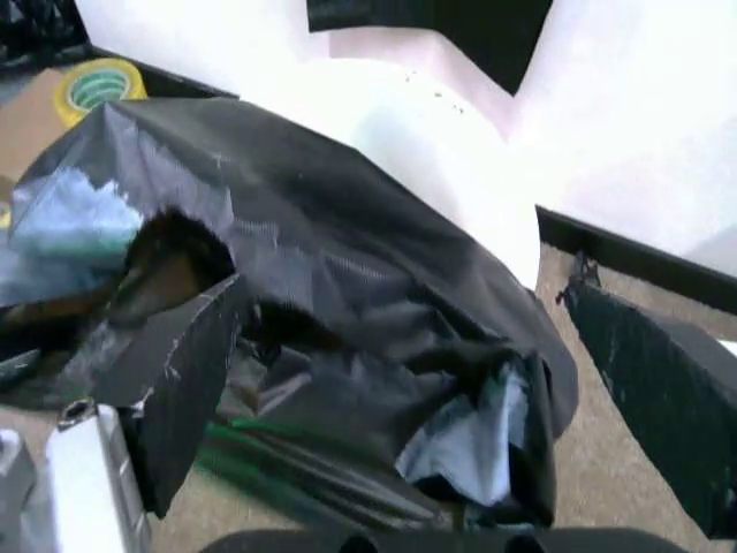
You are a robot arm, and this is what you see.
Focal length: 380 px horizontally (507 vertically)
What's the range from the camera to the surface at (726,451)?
7.0 centimeters.
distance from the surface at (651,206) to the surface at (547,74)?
21.9 centimeters.
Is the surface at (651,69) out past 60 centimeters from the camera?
Nope.
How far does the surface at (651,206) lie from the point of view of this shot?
52.6 centimeters.
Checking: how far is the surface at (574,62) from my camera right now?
45.4 centimeters.
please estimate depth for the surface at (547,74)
47.1 centimeters.
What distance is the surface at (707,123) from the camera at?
44.8 centimeters.
